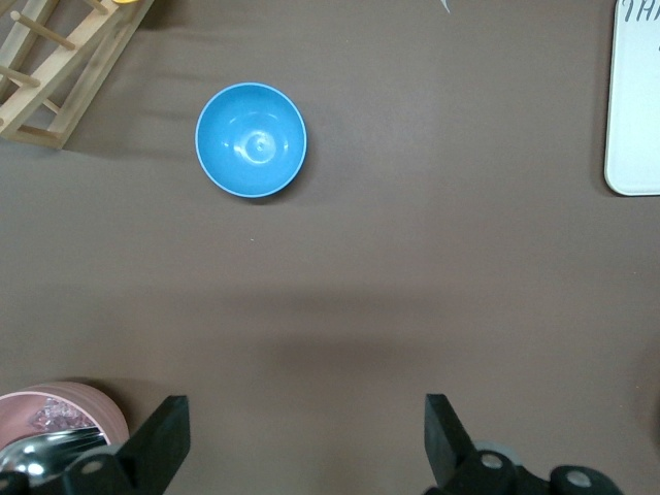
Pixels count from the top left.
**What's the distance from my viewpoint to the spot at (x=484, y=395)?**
22.4 in

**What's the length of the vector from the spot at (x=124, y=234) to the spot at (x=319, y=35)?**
14.8 in

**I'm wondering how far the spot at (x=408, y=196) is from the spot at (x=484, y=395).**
12.0 in

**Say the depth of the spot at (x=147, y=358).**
22.7 in

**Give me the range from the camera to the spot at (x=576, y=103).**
20.3 in

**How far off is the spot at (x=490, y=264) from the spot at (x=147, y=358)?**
19.8 in

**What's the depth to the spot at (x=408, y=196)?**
21.1 in

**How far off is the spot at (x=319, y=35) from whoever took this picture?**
20.2 in

